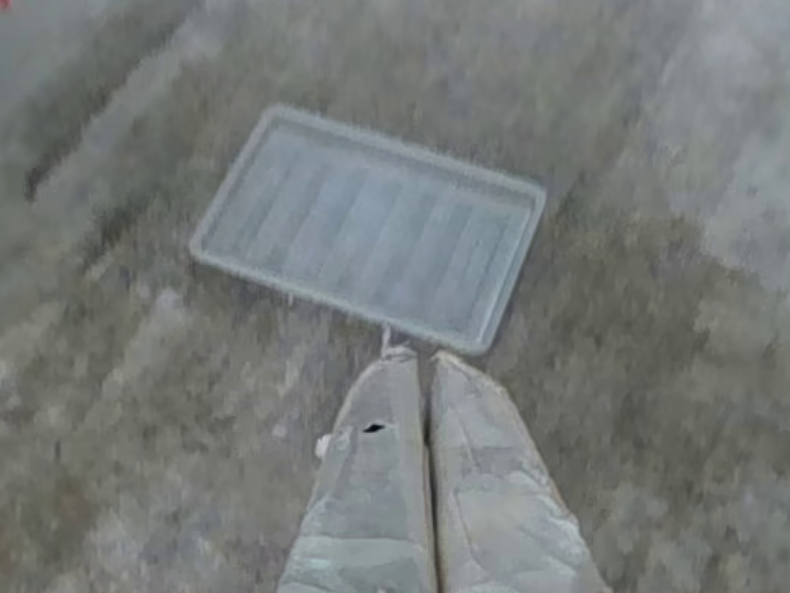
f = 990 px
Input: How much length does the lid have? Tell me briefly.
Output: 10.7 inches.
